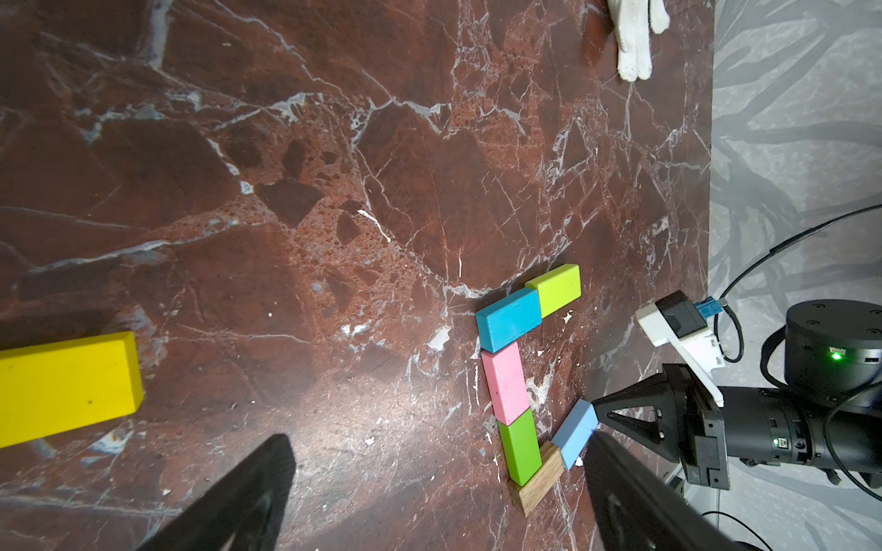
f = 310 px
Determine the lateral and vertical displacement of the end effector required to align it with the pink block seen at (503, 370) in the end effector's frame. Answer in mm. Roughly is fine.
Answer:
52 to the right / 88 down
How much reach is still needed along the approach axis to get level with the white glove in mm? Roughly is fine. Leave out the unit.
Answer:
340
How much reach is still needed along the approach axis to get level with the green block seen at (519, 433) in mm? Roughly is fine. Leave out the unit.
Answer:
116
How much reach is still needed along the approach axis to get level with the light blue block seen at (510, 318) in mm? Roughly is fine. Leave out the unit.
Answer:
144
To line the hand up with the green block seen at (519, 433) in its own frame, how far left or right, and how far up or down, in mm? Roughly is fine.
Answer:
68 to the right / 144 down
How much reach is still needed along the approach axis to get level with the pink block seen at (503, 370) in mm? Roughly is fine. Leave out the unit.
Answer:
126
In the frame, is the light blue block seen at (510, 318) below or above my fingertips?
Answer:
Above.
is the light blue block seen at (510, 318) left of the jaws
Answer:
Nope.
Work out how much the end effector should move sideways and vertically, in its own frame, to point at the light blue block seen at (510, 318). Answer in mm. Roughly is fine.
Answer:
57 to the right / 54 down
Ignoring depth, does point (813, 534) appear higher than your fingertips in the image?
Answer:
Nope.
